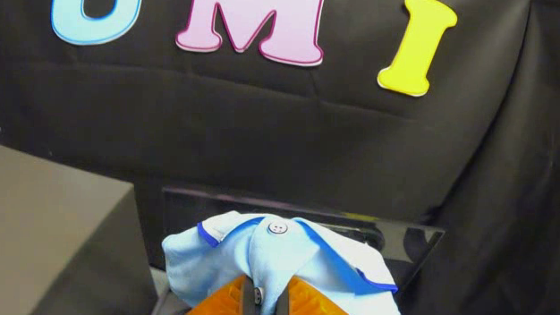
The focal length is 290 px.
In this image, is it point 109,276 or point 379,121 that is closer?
point 109,276

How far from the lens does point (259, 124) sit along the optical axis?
716 mm

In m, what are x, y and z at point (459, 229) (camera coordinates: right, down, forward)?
(0.563, 0.254, 0.767)

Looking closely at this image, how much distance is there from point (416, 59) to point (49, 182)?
77.4cm

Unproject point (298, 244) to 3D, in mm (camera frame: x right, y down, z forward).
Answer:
(10, 53, 150)

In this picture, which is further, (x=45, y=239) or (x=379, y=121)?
(x=379, y=121)

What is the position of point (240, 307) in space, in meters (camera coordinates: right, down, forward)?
(-0.016, 0.072, 0.107)

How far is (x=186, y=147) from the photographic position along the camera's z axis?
0.74 m

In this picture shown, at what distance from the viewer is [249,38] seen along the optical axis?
2.002ft

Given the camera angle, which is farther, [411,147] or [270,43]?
[411,147]

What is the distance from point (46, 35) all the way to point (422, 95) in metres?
1.05

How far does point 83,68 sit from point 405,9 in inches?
32.83

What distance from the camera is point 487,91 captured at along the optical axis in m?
0.65

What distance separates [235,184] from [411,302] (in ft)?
2.60

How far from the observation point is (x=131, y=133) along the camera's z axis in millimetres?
722

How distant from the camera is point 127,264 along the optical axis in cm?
32.9

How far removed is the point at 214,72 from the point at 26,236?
561mm

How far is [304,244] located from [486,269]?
80.8cm

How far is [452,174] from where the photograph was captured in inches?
31.00

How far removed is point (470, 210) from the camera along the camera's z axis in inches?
29.26

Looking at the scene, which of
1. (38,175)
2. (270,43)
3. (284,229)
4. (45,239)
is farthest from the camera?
(270,43)

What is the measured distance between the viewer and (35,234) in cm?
20.7

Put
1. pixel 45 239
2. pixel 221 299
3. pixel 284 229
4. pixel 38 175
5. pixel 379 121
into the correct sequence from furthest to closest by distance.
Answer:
pixel 379 121
pixel 38 175
pixel 45 239
pixel 284 229
pixel 221 299
